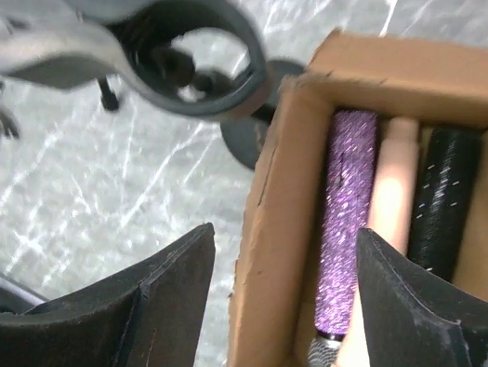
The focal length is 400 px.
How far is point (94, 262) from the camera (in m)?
0.443
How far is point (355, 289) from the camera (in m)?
0.318
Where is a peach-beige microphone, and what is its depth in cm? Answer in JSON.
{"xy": [392, 186], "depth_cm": 32.1}
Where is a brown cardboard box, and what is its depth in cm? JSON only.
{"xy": [418, 60], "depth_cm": 24.7}
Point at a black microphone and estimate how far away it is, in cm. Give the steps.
Position in the image: (447, 196)
Endpoints: (415, 195), (469, 207)
Span in the image = sqrt((469 - 415)^2 + (207 - 195)^2) = 55 px
Actual span ≈ 4.2 cm
Depth = focal length * actual span / span in the image = 400 * 4.2 / 55 = 30.5 cm
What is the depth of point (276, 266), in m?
0.293
